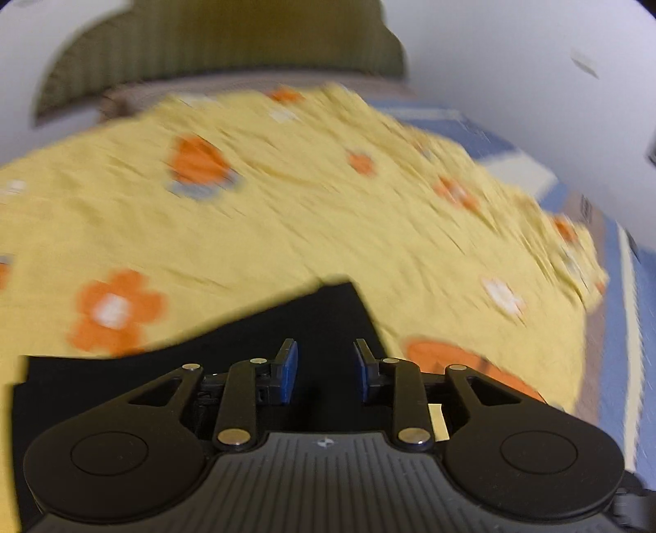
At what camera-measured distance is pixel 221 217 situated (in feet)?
1.091

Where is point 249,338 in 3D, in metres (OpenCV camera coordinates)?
(-0.053, 0.045, 0.205)

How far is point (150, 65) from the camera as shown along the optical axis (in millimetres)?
832

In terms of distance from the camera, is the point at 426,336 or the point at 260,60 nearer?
the point at 426,336

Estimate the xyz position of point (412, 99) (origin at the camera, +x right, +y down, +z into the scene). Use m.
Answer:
(0.434, -0.876, 1.326)

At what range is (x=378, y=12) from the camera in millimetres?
1279

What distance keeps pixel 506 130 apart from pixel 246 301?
1.912 m

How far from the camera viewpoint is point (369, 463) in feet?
0.174

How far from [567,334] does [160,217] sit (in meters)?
0.547

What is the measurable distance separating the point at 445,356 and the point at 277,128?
49.2 centimetres

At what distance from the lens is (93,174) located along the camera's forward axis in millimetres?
346

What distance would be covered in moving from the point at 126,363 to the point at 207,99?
2.231ft

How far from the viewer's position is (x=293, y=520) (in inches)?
1.54

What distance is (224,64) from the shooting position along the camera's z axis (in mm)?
1043

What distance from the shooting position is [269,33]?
1.048 metres

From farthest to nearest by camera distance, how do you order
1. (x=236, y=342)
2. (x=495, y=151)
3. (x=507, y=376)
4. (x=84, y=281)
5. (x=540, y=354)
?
(x=495, y=151)
(x=540, y=354)
(x=507, y=376)
(x=84, y=281)
(x=236, y=342)

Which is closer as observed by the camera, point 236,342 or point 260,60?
point 236,342

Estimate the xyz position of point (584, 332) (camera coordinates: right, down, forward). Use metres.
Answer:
(0.400, 0.092, 0.343)

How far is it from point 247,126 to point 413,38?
1.897 metres

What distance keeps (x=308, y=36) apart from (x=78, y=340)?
5.172 feet

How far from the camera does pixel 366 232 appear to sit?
36.4cm

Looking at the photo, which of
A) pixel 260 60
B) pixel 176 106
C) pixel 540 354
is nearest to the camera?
pixel 540 354

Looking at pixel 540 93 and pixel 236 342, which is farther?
pixel 540 93
